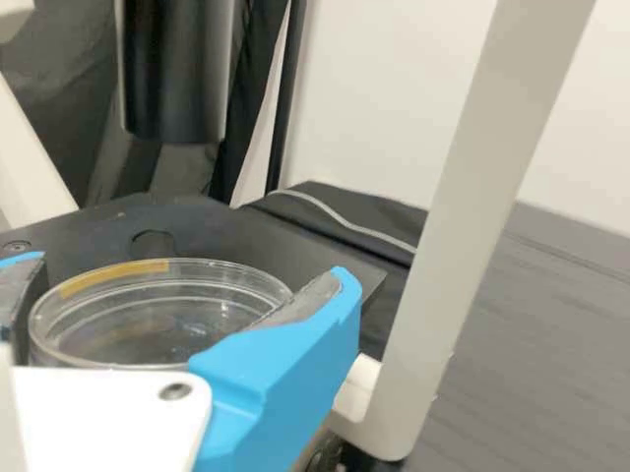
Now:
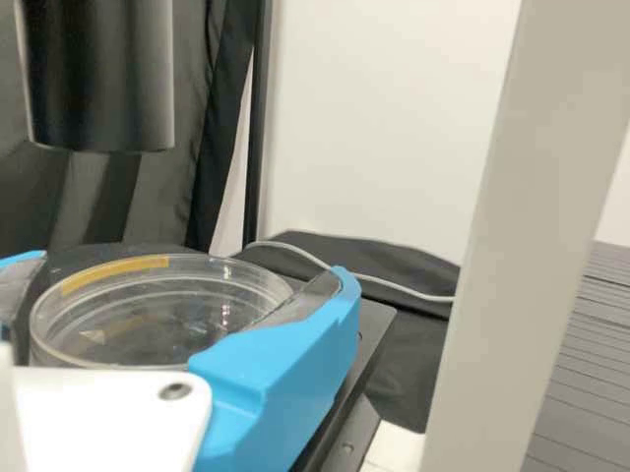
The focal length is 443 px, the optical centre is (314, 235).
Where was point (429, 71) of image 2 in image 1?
[449, 108]
